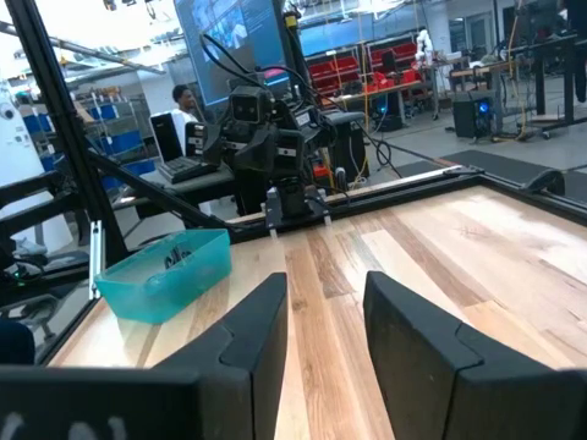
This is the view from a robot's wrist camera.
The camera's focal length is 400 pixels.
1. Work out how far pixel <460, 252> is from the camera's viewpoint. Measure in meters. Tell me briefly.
About 0.53 meters from the camera.
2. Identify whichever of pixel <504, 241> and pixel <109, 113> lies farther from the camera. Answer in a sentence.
My answer is pixel <109, 113>.
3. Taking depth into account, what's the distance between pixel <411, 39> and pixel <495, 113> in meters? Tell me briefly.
roughly 1.25 meters
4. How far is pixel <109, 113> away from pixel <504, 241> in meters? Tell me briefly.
Somewhere around 4.52 meters.
